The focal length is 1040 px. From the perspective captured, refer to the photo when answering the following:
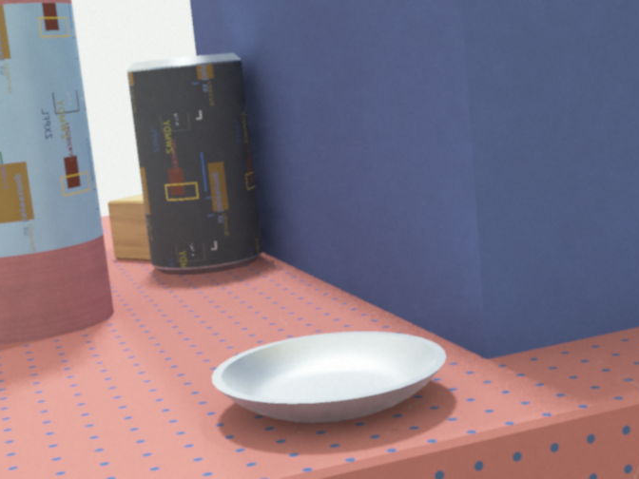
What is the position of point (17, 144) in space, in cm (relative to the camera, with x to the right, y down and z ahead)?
(-13.4, -4.2, 46.5)

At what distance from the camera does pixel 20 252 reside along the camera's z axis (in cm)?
47.1

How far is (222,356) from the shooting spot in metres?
0.420

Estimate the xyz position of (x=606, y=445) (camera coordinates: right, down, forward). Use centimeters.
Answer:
(9.0, 6.4, 32.3)

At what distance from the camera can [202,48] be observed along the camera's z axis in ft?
2.336

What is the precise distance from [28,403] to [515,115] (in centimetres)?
20.6

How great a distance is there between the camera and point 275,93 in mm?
572

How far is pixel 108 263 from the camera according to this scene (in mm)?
659

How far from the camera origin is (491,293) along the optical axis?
0.377 metres

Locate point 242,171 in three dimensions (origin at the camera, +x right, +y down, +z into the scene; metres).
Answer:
(-0.044, -0.039, 0.597)

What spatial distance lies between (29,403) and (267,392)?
0.306 ft

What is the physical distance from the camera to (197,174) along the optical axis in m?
0.582

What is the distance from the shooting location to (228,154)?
1.930ft

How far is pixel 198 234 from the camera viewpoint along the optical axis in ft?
1.927
